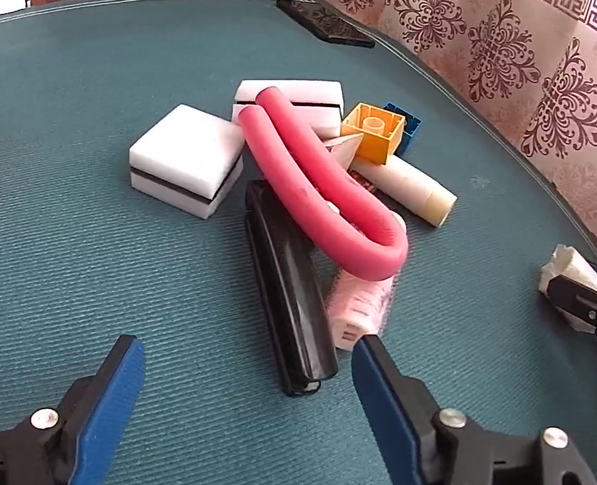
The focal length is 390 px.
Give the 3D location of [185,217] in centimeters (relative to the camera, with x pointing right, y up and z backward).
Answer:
(-5.7, 1.3, -18.7)

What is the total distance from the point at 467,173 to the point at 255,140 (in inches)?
7.64

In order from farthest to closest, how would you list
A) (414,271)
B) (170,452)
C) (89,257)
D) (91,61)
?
(91,61) → (414,271) → (89,257) → (170,452)

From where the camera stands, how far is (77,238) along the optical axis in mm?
161

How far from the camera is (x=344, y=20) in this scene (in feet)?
1.660

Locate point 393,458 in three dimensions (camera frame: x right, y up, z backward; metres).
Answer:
(0.024, -0.051, -0.079)

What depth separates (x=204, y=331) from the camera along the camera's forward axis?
150 millimetres

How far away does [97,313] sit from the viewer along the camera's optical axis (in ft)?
0.462

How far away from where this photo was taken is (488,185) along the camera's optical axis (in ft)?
0.941

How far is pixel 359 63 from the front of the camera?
384 mm

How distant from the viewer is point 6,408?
102 millimetres

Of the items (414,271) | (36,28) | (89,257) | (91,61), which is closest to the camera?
(89,257)

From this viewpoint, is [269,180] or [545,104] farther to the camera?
[545,104]

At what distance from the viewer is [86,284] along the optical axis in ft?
0.484

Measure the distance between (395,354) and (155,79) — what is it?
260 mm

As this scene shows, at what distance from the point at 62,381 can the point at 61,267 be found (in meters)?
0.055

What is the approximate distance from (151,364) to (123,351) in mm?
42

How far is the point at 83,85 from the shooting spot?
0.246 metres

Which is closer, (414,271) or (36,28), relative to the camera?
(414,271)

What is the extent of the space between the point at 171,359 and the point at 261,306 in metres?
0.046

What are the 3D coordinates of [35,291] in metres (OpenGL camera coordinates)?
(-0.112, -0.022, -0.137)

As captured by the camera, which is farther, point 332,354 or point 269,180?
point 269,180

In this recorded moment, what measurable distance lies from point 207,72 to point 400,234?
0.229 m
